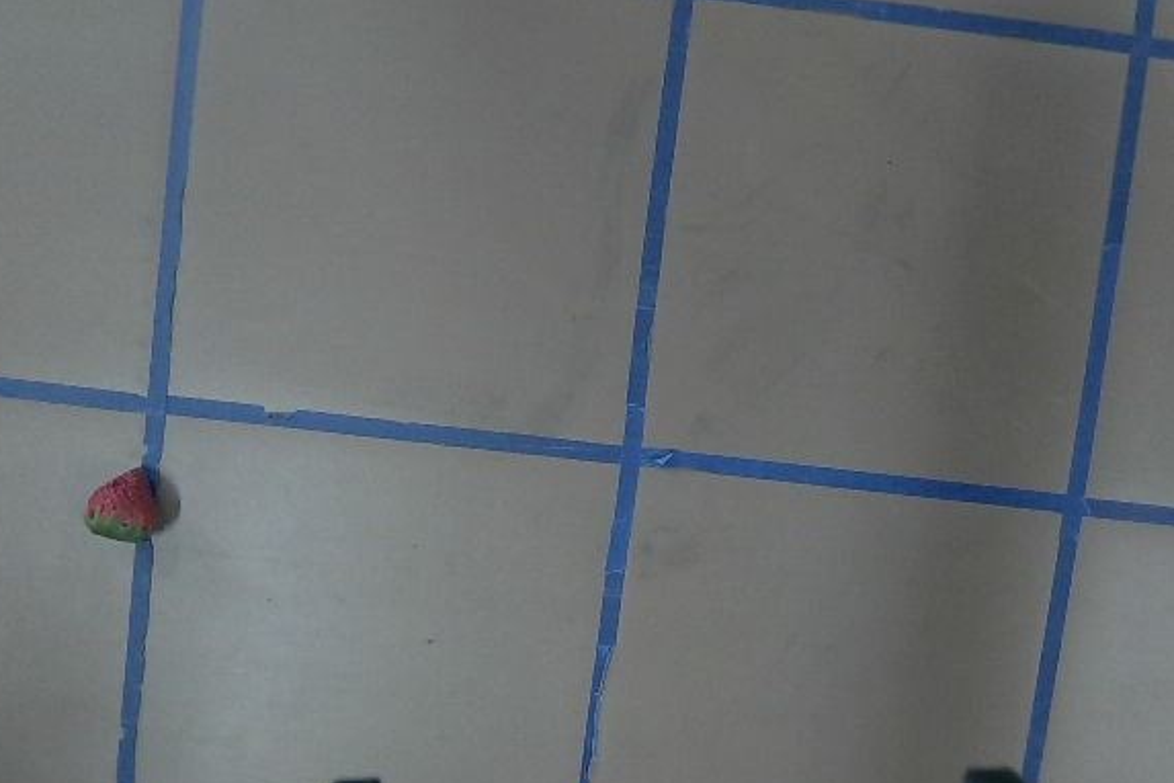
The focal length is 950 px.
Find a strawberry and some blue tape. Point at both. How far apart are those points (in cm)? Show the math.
Strawberry: pixel (121, 507), depth ≈ 46.0 cm
Blue tape: pixel (1131, 113), depth ≈ 48.5 cm
Gap in the image plane ≈ 54.2 cm
Depth gap = 48.5 − 46.0 = 2.5 cm
Total distance = √(gap in the image plane² + depth gap²) = √(54.2² + 2.5²) = 54.3 cm
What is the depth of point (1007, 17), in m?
0.480
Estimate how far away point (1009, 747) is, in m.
0.510
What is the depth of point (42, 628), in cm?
48.9
